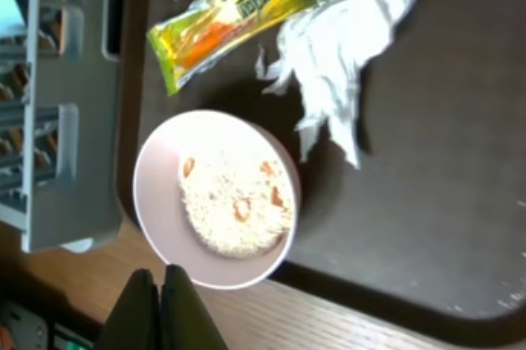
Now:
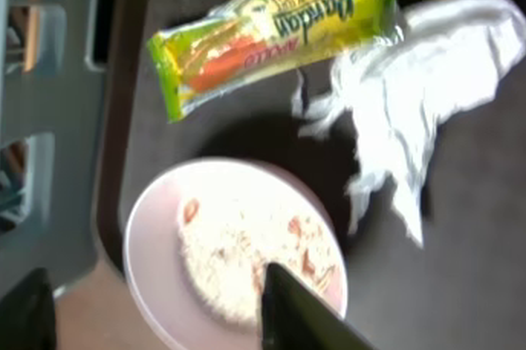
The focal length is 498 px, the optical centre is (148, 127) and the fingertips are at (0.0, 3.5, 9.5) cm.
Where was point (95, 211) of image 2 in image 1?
[115, 178]
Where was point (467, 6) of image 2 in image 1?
out of view
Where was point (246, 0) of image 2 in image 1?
out of view
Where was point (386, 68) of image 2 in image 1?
[307, 26]
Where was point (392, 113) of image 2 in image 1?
[318, 61]
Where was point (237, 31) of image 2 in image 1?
[212, 18]
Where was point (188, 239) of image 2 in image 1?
[188, 189]
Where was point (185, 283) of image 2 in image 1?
[187, 226]
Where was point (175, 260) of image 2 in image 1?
[178, 208]
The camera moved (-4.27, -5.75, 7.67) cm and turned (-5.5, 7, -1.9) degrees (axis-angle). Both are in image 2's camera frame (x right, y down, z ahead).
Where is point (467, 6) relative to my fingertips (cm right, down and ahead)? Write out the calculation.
Same point in image 1: out of view, so can't triangulate
Depth ≈ 20.3 cm
Right of the camera ≈ 13.2 cm
Down from the camera ≈ -5.0 cm
From the fingertips = (right, down, depth) - fingertips = (13.2, -5.0, 20.3) - (0.0, 3.5, 9.5) = (13.2, -8.5, 10.8) cm
Is that point where the fingertips would close? no
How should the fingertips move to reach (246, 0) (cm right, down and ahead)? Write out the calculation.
Same point in image 1: out of view, so can't triangulate
Depth ≈ 25.0 cm
Right of the camera = (x - centre x) * depth / focal length = (246 - 148) * 25.0 / 498 = 4.9 cm
Down from the camera = (y - centre y) * depth / focal length = (0 - 127) * 25.0 / 498 = -6.4 cm
From the fingertips = (right, down, depth) - fingertips = (4.9, -6.4, 25.0) - (0.0, 3.5, 9.5) = (4.9, -9.9, 15.5) cm
Is that point where the fingertips would close? no
